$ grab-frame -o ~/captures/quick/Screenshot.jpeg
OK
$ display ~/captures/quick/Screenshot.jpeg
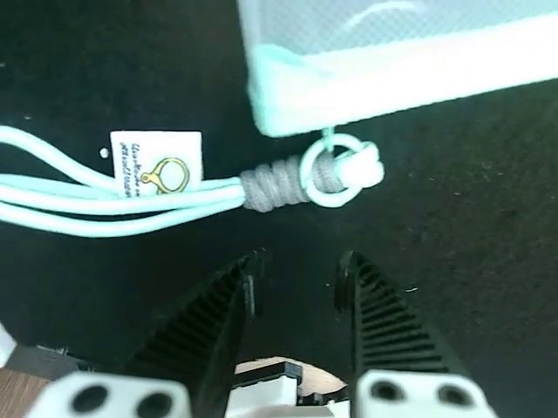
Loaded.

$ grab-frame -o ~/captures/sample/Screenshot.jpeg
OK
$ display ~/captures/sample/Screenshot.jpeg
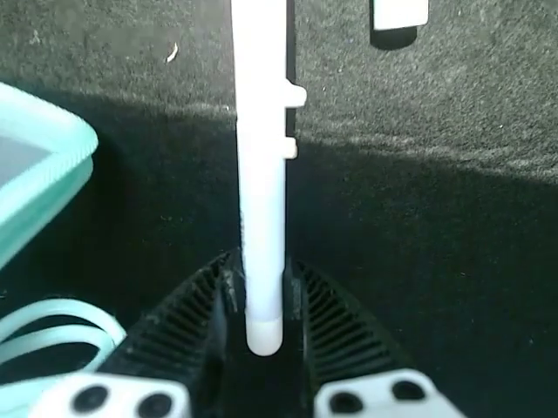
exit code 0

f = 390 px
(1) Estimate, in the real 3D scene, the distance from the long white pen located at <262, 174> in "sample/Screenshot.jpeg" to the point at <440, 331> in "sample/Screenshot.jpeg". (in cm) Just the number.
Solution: 16.5
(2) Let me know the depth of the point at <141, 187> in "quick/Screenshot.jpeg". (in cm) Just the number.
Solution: 14.5
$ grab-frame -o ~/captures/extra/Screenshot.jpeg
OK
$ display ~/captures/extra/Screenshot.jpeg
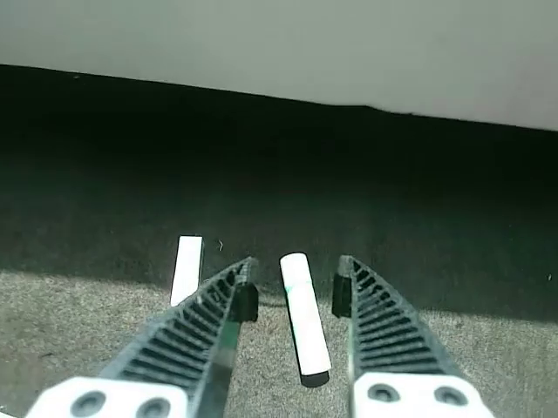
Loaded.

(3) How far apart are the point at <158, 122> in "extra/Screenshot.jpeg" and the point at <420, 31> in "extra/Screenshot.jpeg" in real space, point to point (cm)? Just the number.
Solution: 22.7
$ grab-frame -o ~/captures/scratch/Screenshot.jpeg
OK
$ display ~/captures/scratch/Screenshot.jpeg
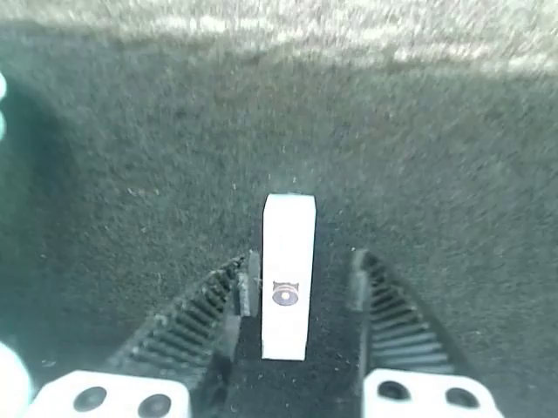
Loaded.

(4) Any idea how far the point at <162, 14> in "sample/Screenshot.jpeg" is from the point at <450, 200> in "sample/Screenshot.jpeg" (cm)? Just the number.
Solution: 15.8
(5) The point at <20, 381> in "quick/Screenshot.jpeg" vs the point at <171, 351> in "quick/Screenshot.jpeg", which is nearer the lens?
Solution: point at <171, 351> in "quick/Screenshot.jpeg"
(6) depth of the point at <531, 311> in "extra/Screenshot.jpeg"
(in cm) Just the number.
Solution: 30.1
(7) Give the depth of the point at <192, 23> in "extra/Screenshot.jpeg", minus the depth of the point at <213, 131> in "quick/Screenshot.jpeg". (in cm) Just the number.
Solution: 15.1
